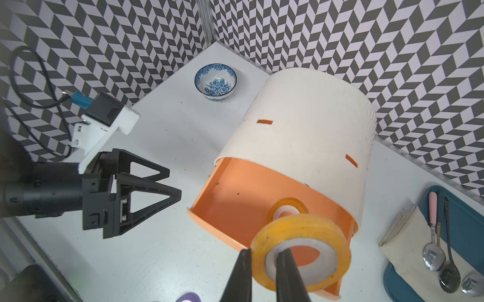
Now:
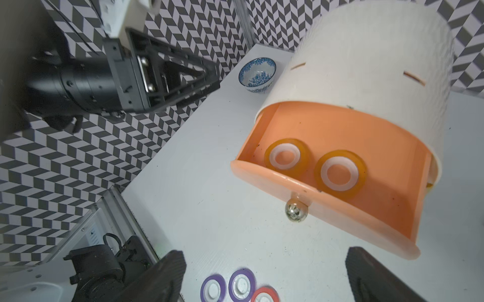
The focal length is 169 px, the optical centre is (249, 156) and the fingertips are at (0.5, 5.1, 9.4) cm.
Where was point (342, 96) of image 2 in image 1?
[301, 173]
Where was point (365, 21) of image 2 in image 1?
[316, 92]
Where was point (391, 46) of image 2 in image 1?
[336, 127]
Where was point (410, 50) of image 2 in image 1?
[348, 132]
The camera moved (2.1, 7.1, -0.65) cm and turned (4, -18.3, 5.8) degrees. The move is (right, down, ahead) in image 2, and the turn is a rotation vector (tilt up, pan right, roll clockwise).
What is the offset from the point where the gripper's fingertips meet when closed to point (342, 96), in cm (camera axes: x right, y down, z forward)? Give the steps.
In image 1: (301, 173)
Lens distortion: small
Corrected for the turn = (301, 173) rotated by (-4, 18.3, -5.8) degrees = (372, 180)
Shift in y = 180 - 96 = 84 px
Pixels from centre = 180 - 156 = 24 px
Depth = (focal length × move down - pixels from centre × move ahead) / shift = (169 × 7.1 - 24 × (-0.65)) / 84 = (1199.9 - (-15.6)) / 84 = 1215.5 / 84 = 14.5 cm
Right of the camera ≈ 8.0 cm
Down from the camera ≈ -4.8 cm
From the fingertips = (right, down, depth) - fingertips = (8.0, -4.8, 14.5) - (0.5, 5.1, 9.4) = (7.5, -9.9, 5.1) cm
Between the fingers? no
